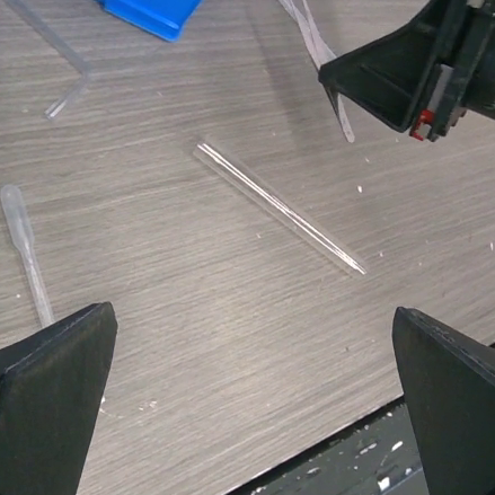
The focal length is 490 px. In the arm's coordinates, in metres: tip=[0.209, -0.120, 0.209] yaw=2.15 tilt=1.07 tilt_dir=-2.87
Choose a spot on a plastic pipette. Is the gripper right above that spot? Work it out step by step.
Plastic pipette: at (12, 202)
Going straight down, the gripper lands at: (110, 310)
Gap right in the picture ~ -0.063 m
Gap up in the picture ~ 0.066 m
Picture right, in the arm's axes = (cos(yaw), sin(yaw)) = (cos(2.15), sin(2.15)) = (-0.547, 0.837)
Picture up, in the arm's axes = (-sin(yaw), cos(yaw)) = (-0.837, -0.547)
Move = gap right * picture right + gap up * picture up = -0.063 * (-0.547, 0.837) + 0.066 * (-0.837, -0.547) = (-0.021, -0.089) m
New position = tip + move = (0.209, -0.120) + (-0.021, -0.089) = (0.188, -0.209) m
Length of the move = sqrt((-0.021)**2 + (-0.089)**2) = 0.091 m
Lined up (within 0.02 m)? 0.091 >= 0.02, so no
